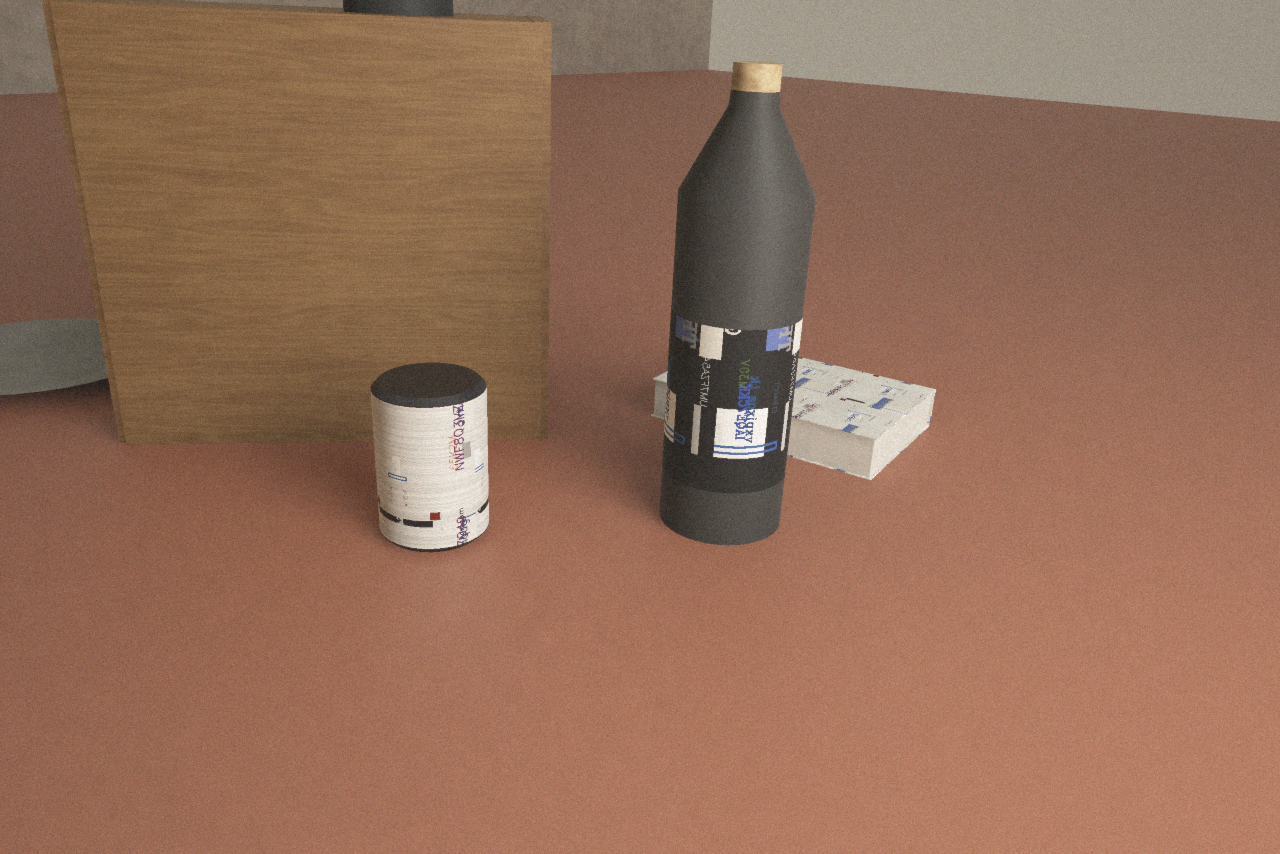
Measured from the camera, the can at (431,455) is 63 cm away.
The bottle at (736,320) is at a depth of 62 cm.
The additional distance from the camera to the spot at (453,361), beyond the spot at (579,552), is 13 cm.
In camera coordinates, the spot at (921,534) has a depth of 71 cm.
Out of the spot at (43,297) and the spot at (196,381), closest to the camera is the spot at (196,381).
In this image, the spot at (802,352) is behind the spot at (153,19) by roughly 40 cm.
